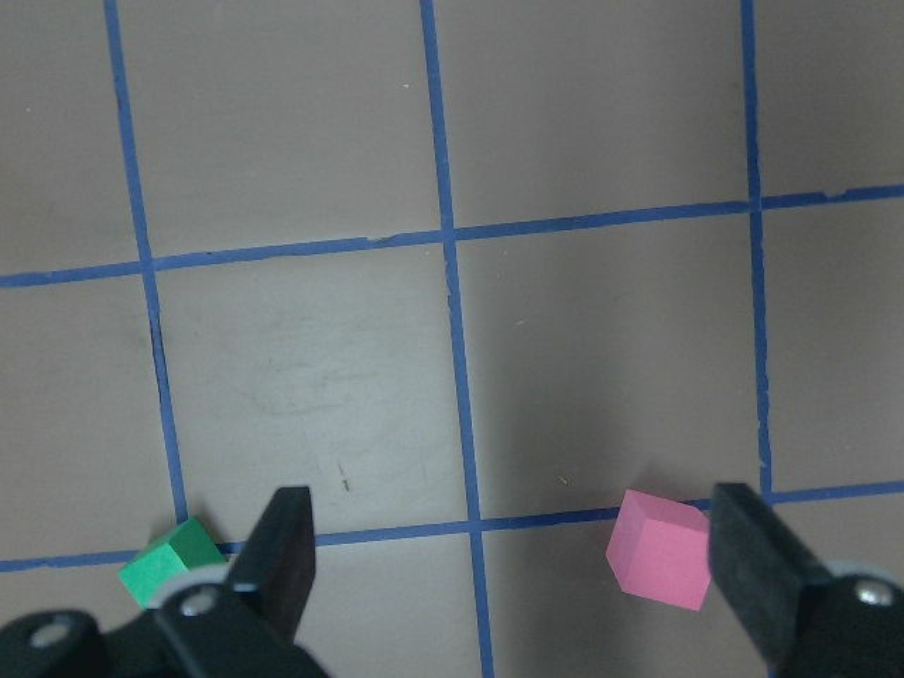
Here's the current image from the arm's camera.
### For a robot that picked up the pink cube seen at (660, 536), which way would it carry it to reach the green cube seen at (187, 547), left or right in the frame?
Left

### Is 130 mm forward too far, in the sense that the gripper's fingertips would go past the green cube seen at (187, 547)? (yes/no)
No

